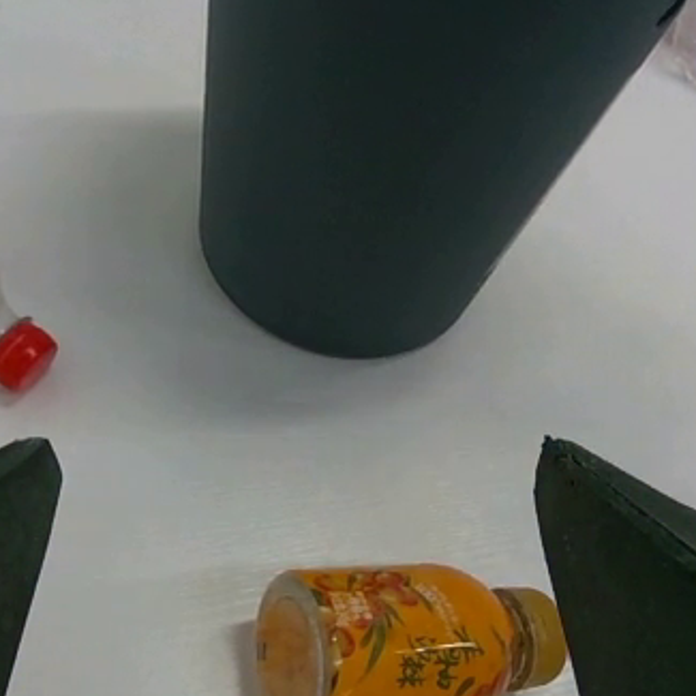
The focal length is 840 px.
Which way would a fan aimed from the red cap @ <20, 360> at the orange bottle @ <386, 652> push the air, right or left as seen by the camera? Right
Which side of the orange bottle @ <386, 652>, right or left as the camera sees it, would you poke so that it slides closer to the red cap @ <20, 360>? Right
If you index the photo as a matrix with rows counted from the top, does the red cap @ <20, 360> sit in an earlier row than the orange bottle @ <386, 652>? Yes
